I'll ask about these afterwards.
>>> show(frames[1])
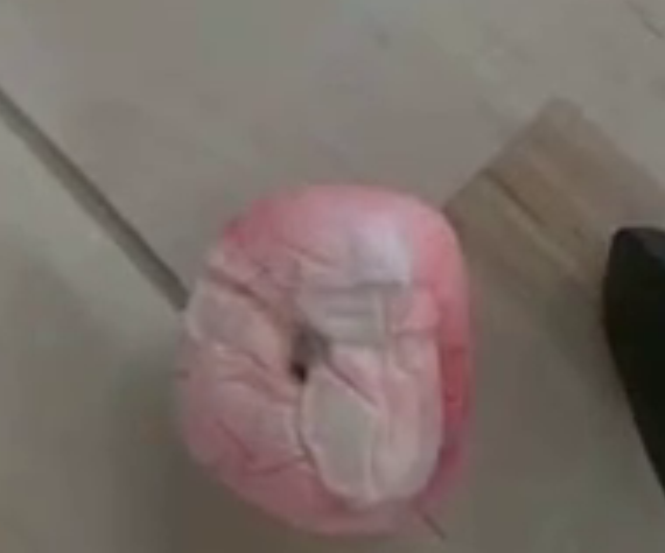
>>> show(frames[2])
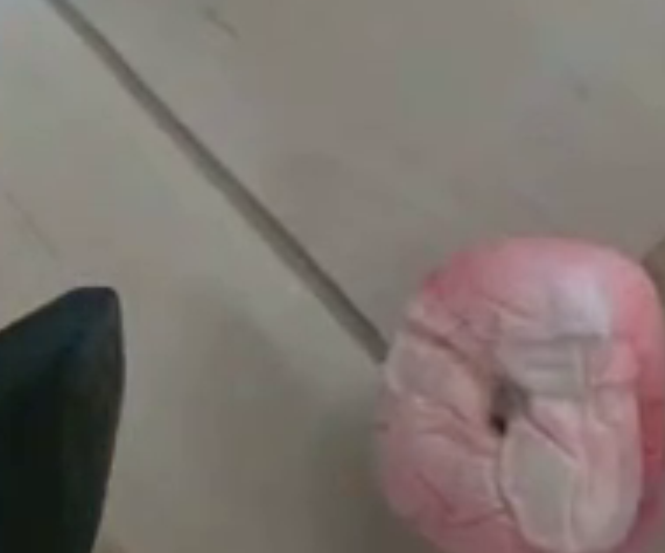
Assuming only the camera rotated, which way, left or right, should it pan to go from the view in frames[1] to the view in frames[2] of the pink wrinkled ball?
left
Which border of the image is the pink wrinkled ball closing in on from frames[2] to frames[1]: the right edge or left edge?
left edge
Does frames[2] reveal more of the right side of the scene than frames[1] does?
no
